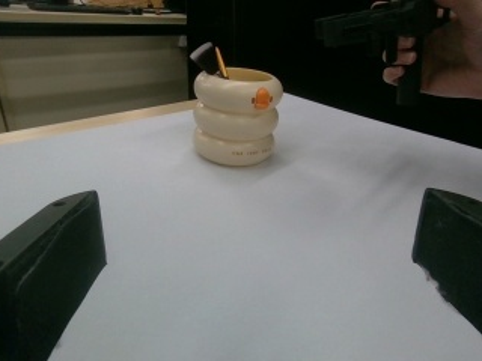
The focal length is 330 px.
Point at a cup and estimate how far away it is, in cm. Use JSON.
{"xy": [235, 116], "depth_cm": 35.4}
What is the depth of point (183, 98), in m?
1.987
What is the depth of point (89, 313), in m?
0.196
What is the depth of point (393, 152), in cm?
46.8
